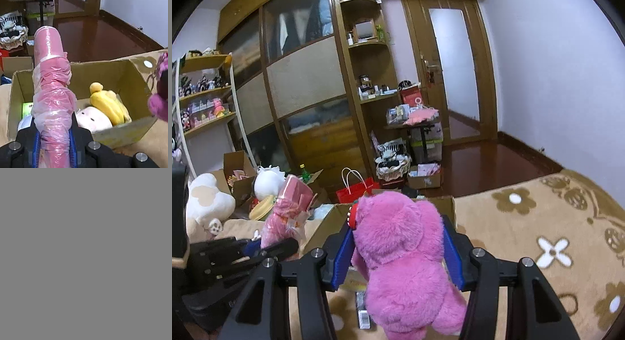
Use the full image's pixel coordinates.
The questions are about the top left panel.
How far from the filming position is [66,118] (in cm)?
9.3

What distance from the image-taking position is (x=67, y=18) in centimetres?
197.4

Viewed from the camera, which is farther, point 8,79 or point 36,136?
point 8,79

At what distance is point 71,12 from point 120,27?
69.1 centimetres

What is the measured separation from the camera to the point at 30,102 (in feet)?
1.102

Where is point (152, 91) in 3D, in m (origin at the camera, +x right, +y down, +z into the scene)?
(0.199, 0.023, 0.417)

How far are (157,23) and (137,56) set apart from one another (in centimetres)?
119.0

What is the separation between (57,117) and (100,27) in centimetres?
194.2

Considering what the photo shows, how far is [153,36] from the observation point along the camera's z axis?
60.57 inches

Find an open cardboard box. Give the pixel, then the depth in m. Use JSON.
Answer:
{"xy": [131, 68], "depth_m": 0.316}

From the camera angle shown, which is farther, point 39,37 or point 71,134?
point 39,37

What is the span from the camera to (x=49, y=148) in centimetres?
8.5

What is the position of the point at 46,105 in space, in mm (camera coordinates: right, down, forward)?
(-22, 13, 91)

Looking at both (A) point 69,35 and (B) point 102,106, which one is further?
(A) point 69,35

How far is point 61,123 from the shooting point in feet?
0.297

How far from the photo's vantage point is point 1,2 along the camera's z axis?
1.069 meters

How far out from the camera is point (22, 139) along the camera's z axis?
0.080 meters

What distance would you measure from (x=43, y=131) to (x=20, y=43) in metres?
1.139
